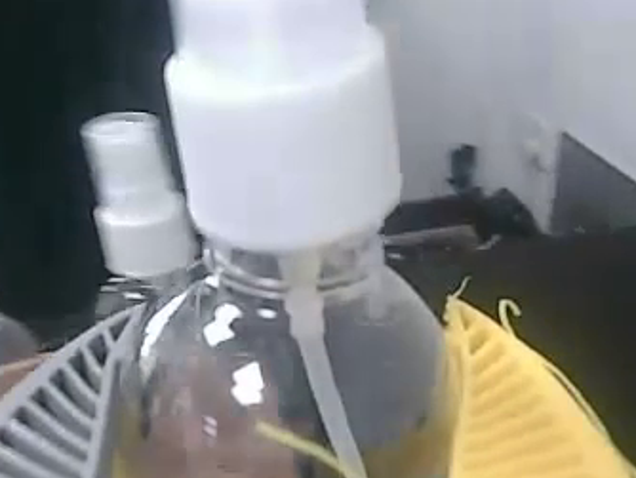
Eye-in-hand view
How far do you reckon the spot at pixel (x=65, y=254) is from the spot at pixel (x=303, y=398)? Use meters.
0.56

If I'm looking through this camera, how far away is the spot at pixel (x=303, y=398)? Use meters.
0.10

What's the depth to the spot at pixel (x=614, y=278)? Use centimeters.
45

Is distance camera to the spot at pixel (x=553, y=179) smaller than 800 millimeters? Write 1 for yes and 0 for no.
0

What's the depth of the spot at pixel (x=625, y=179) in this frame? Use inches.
58

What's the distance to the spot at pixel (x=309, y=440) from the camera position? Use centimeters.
11

